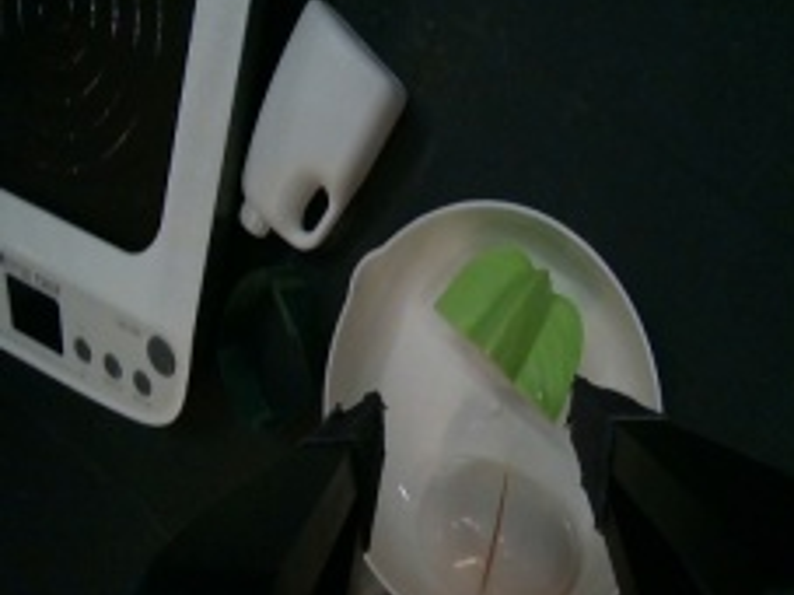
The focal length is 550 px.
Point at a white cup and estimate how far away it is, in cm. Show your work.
Position in the image: (313, 120)
Opposite edges: (263, 106), (372, 161)
Size in pixels = √((372 - 263)² + (161 - 106)²) = 122 px
Physical size ≈ 4.3 cm
Depth = focal length × physical size / size in pixels = 550 × 4.3 / 122 = 19.4 cm
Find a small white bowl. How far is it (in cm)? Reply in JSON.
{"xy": [403, 323], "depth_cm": 21.4}
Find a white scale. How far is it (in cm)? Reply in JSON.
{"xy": [124, 148], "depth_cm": 20.8}
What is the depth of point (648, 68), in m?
0.19
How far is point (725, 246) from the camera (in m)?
0.19
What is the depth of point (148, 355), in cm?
21.7
